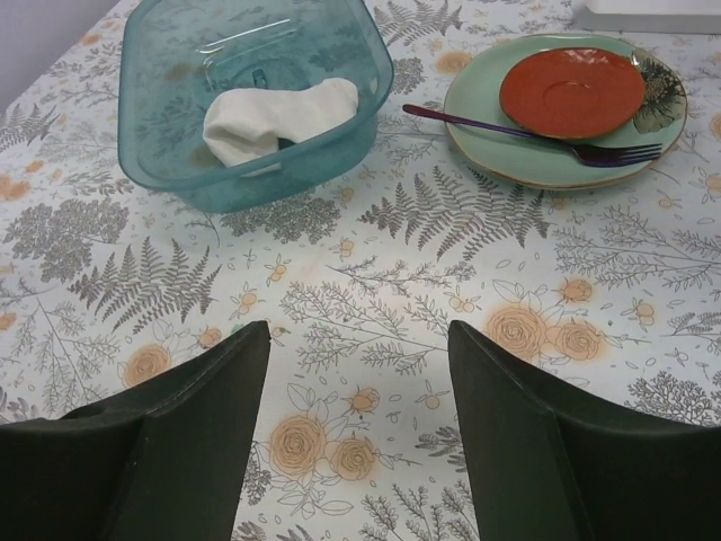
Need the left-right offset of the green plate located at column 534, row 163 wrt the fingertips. Lining my fingers up with the green plate takes a sideways move of 146 mm right.
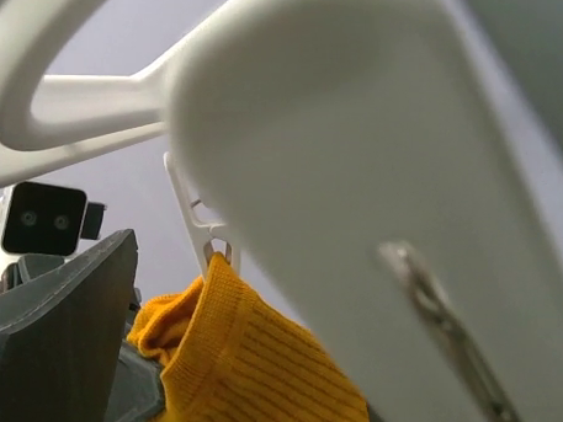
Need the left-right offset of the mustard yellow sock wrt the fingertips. Lining my fingers up with the mustard yellow sock takes a sideways move of 6 mm right.
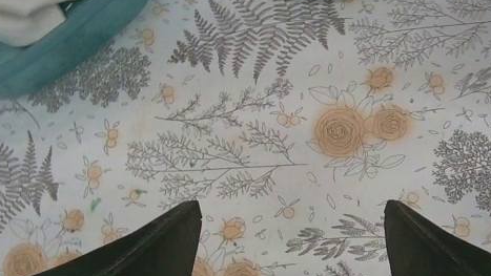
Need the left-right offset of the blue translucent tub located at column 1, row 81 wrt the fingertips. Lining my fingers up with the blue translucent tub takes a sideways move of 210 mm left.
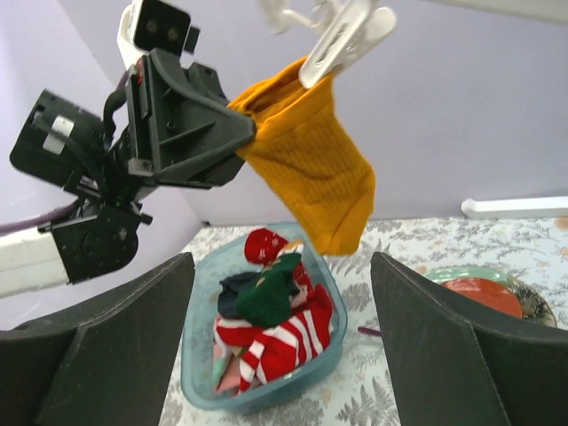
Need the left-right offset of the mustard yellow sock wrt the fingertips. Lining my fingers up with the mustard yellow sock takes a sideways move of 10 mm right.
